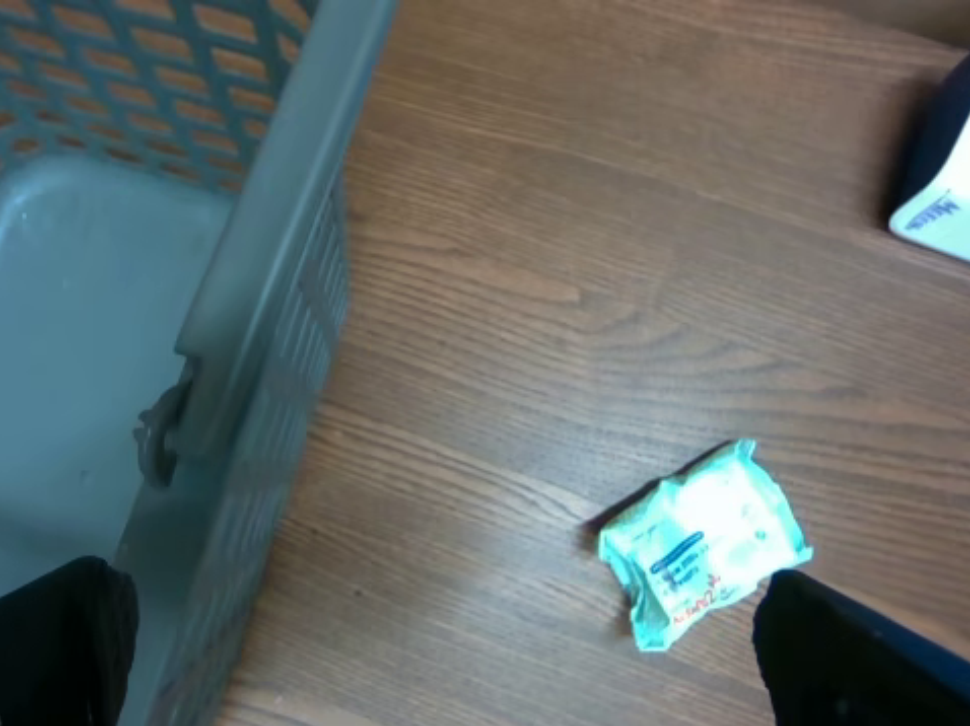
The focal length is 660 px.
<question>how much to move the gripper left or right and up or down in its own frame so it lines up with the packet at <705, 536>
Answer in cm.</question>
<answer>Right: 14.9 cm, down: 17.4 cm</answer>
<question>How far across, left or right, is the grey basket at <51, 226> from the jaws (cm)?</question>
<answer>Left: 23.7 cm</answer>
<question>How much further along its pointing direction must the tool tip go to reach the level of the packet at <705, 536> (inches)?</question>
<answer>8.6 in</answer>
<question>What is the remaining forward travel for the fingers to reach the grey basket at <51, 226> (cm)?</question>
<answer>32.6 cm</answer>
